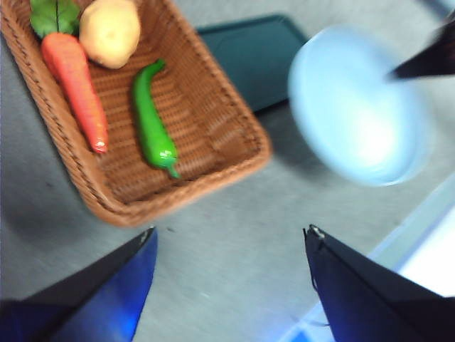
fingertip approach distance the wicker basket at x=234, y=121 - 25.9 centimeters
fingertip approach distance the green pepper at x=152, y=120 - 23.2 centimeters
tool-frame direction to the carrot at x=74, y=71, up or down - Up
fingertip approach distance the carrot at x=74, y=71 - 23.9 centimeters
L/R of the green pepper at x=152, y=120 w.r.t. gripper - Left
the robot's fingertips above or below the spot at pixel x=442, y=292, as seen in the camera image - Above
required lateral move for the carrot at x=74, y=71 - Left
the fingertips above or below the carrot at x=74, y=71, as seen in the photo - Below
